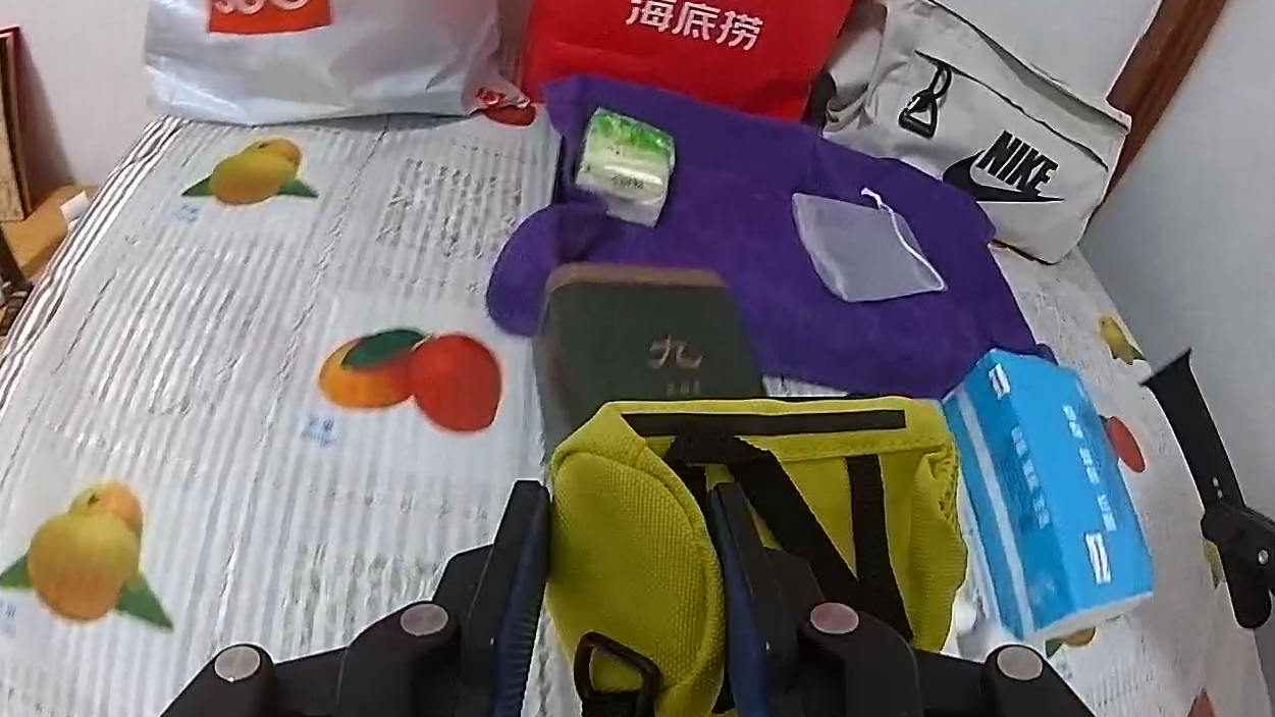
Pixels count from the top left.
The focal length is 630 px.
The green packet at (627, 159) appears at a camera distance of 36.7 cm.
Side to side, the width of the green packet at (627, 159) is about 5.5 cm.
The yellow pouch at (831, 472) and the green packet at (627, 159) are 28.2 cm apart.
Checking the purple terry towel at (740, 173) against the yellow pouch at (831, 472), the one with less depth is the yellow pouch.
